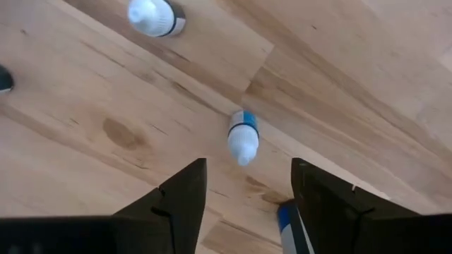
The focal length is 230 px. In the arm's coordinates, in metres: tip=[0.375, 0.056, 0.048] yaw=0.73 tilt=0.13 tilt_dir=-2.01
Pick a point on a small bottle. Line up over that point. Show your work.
Small bottle: pixel (244, 133)
Going straight down, the gripper lands at: (252, 154)
Gap right in the picture: about -0.005 m
Gap up in the picture: about 0.007 m
Picture right, in the arm's axes = (cos(yaw), sin(yaw)) = (cos(0.73), sin(0.73)) = (0.745, 0.667)
Picture up, in the arm's axes = (-sin(yaw), cos(yaw)) = (-0.667, 0.745)
Move = gap right * picture right + gap up * picture up = -0.005 * (0.745, 0.667) + 0.007 * (-0.667, 0.745) = (-0.008, 0.002) m
New position = tip + move = (0.375, 0.056) + (-0.008, 0.002) = (0.367, 0.058) m
Distance to move = sqrt((-0.008)^2 + 0.002^2) = 0.008 m
Lined up already (within 0.02 m)? 0.008 < 0.02, so yes
